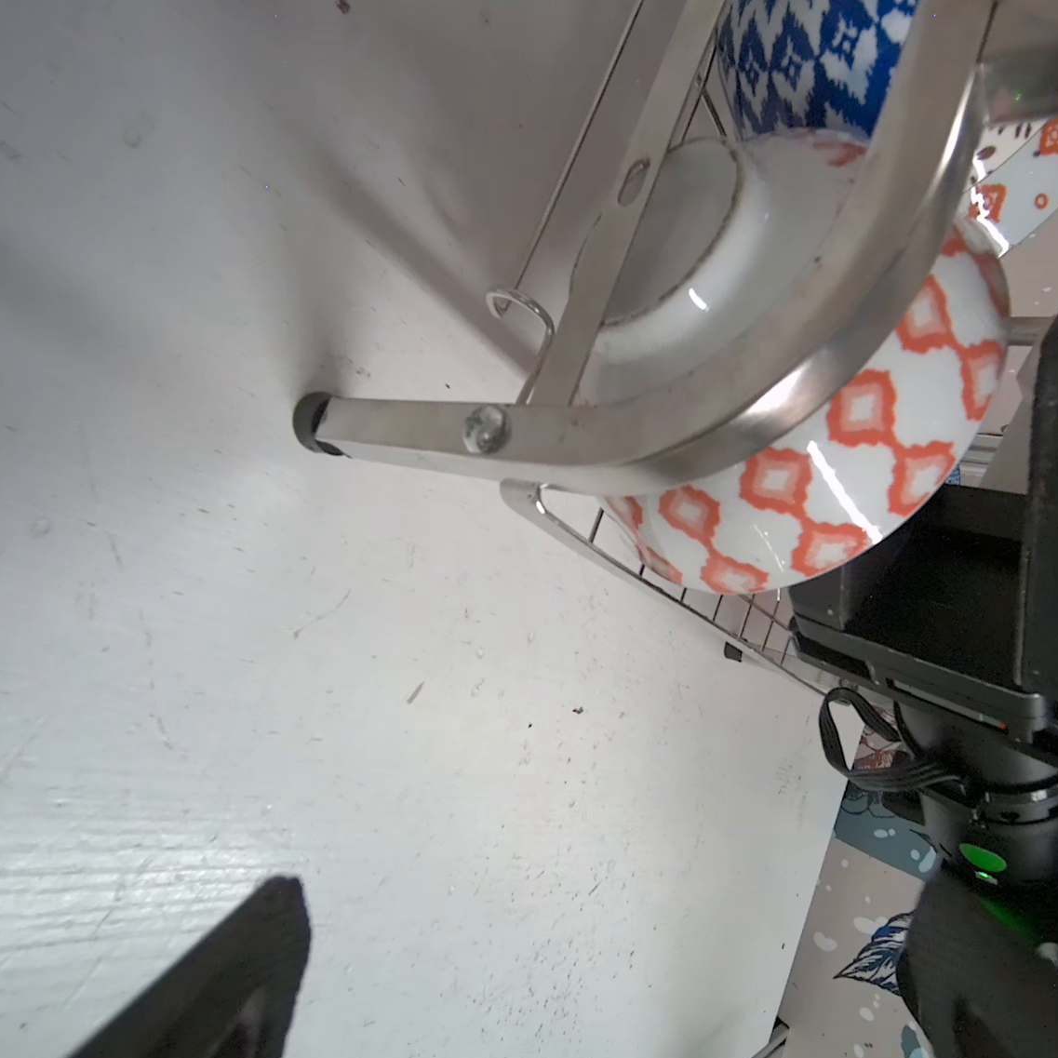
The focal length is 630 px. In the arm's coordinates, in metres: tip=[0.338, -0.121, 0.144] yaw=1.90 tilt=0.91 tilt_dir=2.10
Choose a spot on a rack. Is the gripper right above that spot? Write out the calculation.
Rack: pixel (1009, 60)
Where the gripper would land: (219, 645)
Offset right in the image ≈ 0.059 m
Offset up in the image ≈ 0.112 m
Image right, in the arm's axes = (cos(yaw), sin(yaw)) = (cos(1.90), sin(1.90)) = (-0.323, 0.946)
Image up, in the arm's axes = (-sin(yaw), cos(yaw)) = (-0.946, -0.323)
Move = offset right × image right + offset up × image up = 0.059 × (-0.323, 0.946) + 0.112 × (-0.946, -0.323) = (-0.125, 0.020) m
Goal = tip + move = (0.338, -0.121) + (-0.125, 0.020) = (0.213, -0.101) m
Distance to move = √((-0.125)² + 0.020²) = 0.127 m
Lined up (within 0.02 m)? 0.127 ≥ 0.02, so no
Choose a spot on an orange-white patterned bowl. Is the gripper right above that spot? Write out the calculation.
Orange-white patterned bowl: pixel (754, 529)
Where the gripper would land: (219, 645)
Offset right in the image ≈ 0.066 m
Offset up in the image ≈ 0.039 m
Image right, in the arm's axes = (cos(yaw), sin(yaw)) = (cos(1.90), sin(1.90)) = (-0.323, 0.946)
Image up, in the arm's axes = (-sin(yaw), cos(yaw)) = (-0.946, -0.323)
Move = offset right × image right + offset up × image up = 0.066 × (-0.323, 0.946) + 0.039 × (-0.946, -0.323) = (-0.058, 0.050) m
Goal = tip + move = (0.338, -0.121) + (-0.058, 0.050) = (0.280, -0.071) m
Distance to move = √((-0.058)² + 0.050²) = 0.077 m
Lined up (within 0.02 m)? 0.077 ≥ 0.02, so no
